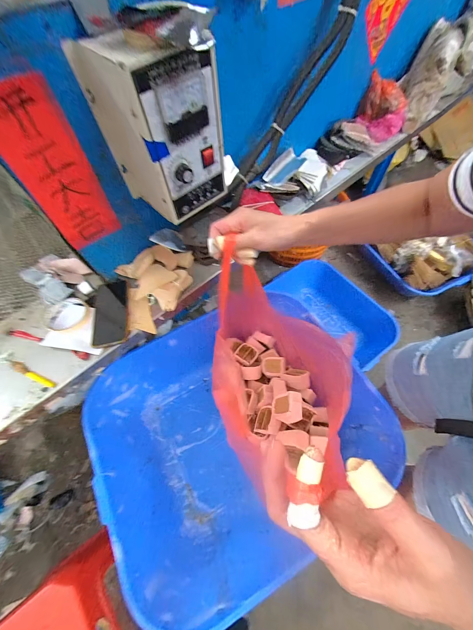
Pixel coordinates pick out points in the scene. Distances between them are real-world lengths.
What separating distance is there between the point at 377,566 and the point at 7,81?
57.2 centimetres

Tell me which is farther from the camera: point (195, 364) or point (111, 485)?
point (195, 364)

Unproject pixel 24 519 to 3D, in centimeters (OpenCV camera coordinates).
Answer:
(-82.1, 79.6, 93.6)

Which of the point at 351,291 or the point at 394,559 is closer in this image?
the point at 394,559

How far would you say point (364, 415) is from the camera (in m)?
0.57

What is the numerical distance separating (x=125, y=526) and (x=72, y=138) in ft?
2.22

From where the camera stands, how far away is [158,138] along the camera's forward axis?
0.33m

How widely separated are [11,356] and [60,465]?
2.650 ft

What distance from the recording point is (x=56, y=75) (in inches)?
12.27

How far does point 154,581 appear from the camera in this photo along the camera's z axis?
42.7cm

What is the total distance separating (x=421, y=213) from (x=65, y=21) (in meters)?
0.49

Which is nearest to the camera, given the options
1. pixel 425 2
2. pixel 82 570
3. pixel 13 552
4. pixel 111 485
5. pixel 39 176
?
pixel 39 176

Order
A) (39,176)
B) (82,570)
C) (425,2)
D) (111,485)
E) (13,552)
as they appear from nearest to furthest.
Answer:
(39,176) < (111,485) < (82,570) < (425,2) < (13,552)

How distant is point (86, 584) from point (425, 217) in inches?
36.89

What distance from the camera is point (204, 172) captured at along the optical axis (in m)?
0.42

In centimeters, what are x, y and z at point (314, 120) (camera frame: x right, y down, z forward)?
(24.7, -61.4, 75.9)

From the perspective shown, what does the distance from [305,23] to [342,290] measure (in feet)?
3.52

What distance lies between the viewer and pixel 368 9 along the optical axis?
1.892 feet

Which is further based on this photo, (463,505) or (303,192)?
(303,192)

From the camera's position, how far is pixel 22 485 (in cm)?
96.0

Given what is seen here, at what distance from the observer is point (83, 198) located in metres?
0.43

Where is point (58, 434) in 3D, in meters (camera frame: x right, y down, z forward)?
(-0.794, 0.533, 1.076)

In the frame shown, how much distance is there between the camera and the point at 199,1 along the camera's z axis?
393 millimetres
